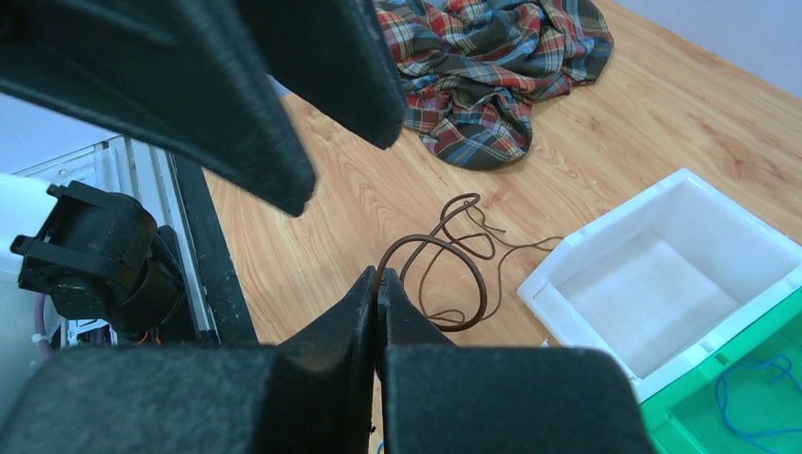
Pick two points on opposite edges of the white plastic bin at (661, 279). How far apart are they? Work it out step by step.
True size ≈ 12.1 cm
Edges: (613, 210), (717, 347)
Size in the image = √((717 − 613)² + (347 − 210)²) = 172 px
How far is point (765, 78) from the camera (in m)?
0.530
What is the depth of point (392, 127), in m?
0.100
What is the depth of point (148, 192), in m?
0.508
